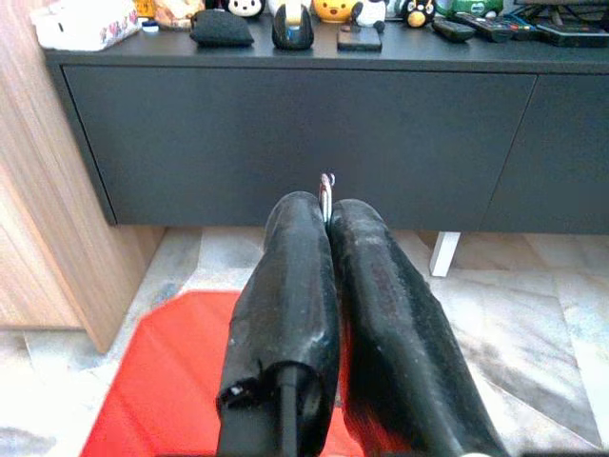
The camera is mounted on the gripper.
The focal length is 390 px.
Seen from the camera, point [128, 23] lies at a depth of 703 mm.
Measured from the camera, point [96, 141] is 704 mm away.
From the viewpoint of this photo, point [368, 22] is 783 mm away.
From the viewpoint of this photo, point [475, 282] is 1014 mm away.
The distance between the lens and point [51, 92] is 643 mm.
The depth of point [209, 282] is 1011 mm.
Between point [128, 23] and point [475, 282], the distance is 982 mm.
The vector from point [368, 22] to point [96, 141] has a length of 579 mm.
